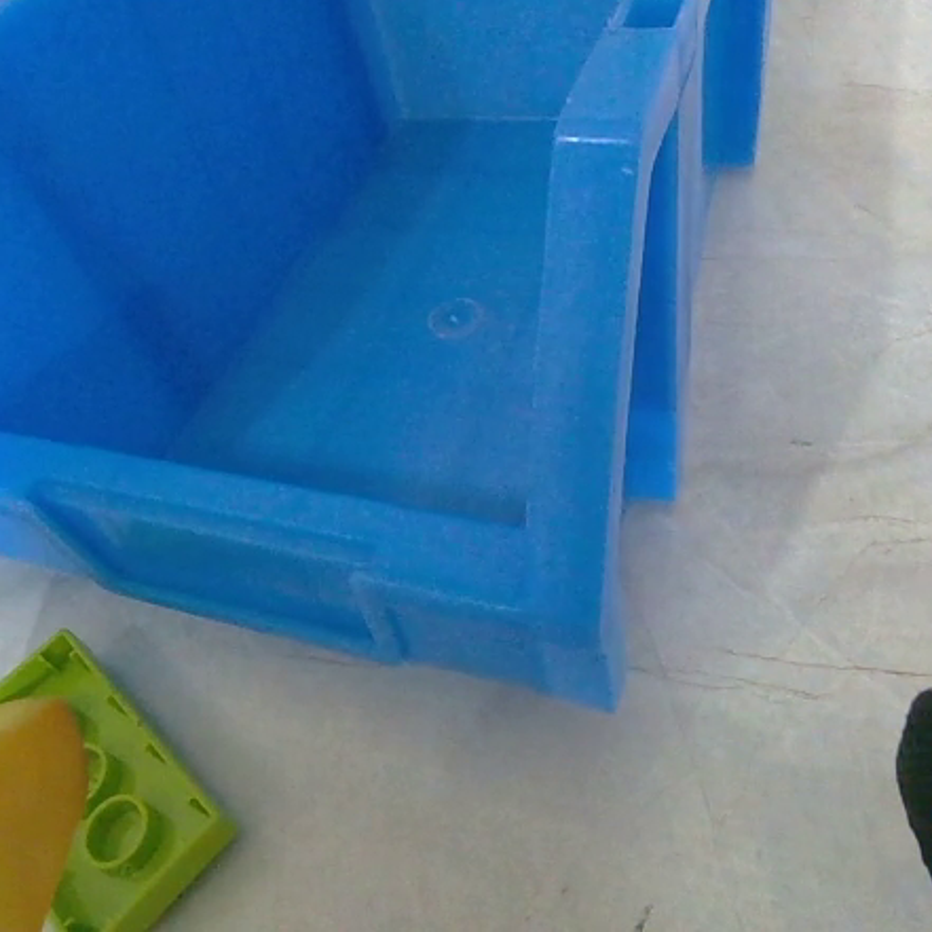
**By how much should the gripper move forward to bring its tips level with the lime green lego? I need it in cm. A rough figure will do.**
4 centimetres

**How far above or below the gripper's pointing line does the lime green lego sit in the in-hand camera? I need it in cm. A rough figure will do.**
6 centimetres down

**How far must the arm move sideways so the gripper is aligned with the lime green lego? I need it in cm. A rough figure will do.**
6 centimetres to the left

